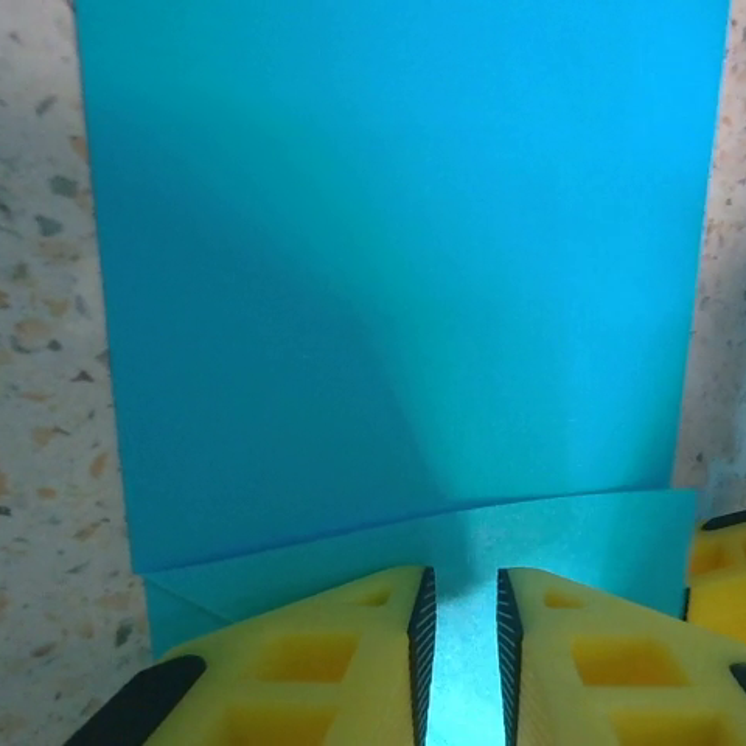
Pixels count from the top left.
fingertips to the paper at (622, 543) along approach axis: 25 millimeters
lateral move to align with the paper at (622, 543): 31 millimeters right
